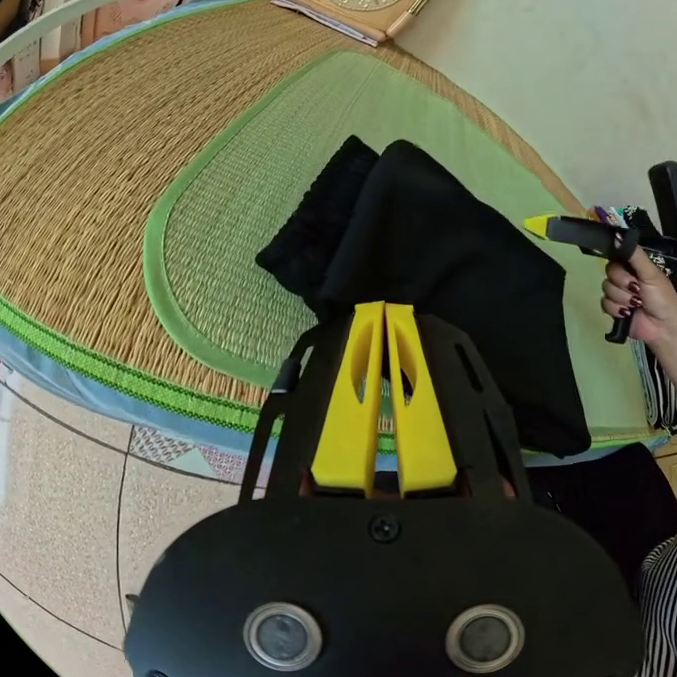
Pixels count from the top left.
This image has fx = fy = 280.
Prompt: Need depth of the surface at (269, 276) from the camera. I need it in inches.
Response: 8.5

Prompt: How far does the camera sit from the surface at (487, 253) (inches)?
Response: 10.8

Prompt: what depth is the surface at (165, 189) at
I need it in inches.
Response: 7.8

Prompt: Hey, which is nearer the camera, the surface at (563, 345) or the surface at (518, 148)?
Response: surface at (563, 345)

